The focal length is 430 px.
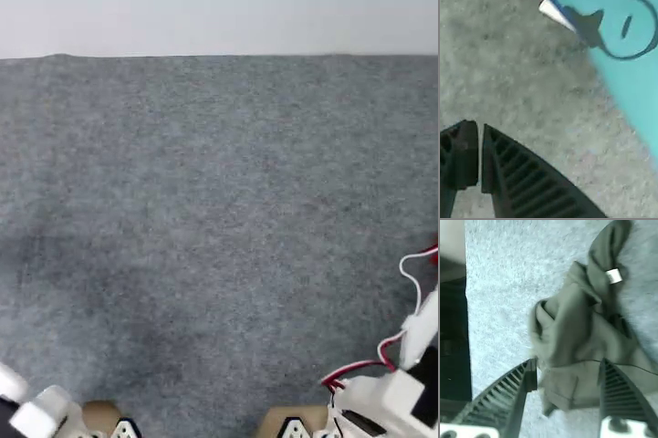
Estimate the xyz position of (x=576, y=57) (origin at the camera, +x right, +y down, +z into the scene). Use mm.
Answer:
(15, -29, 239)

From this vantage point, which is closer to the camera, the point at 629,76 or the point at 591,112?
the point at 629,76

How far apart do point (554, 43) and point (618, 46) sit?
0.067 metres

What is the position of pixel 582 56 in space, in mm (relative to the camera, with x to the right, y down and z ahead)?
(19, -29, 240)

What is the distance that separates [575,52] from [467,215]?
0.394ft

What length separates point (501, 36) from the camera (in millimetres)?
228

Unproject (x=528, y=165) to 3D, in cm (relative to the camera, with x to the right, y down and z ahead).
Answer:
(-0.5, 1.5, 11.4)

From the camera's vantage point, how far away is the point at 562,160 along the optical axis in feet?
0.865

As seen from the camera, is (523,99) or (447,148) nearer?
(447,148)

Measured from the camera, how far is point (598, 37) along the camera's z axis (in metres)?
0.172

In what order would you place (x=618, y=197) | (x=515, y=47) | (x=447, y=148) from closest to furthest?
(x=447, y=148) → (x=515, y=47) → (x=618, y=197)

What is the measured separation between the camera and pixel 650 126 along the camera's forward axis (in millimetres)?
189

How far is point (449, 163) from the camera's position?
0.114m

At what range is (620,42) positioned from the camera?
172 millimetres

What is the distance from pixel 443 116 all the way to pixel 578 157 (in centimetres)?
8.5

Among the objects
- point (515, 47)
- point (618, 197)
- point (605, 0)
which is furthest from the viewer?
point (618, 197)

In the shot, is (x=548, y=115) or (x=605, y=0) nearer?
(x=605, y=0)

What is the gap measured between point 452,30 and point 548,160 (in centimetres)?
9.7

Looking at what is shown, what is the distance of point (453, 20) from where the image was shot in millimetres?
221

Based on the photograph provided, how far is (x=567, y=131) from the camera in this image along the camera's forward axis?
0.843 feet

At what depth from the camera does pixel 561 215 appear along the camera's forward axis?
9.8cm

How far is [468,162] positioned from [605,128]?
0.148 metres

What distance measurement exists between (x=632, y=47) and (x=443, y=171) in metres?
0.096
